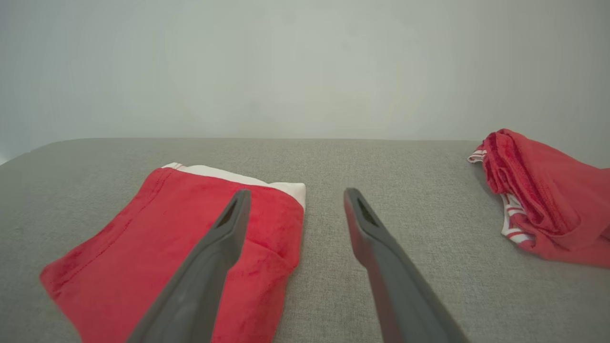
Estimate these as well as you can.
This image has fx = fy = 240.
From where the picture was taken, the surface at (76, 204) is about 283 millimeters away.
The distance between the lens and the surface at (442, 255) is 202 millimeters.
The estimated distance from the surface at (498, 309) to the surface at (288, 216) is 172 millimeters.
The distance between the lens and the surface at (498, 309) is 166 millimeters.
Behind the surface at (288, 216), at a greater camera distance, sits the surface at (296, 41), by 280 millimeters.
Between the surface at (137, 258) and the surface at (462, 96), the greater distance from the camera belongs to the surface at (462, 96).
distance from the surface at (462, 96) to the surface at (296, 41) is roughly 368 millimeters
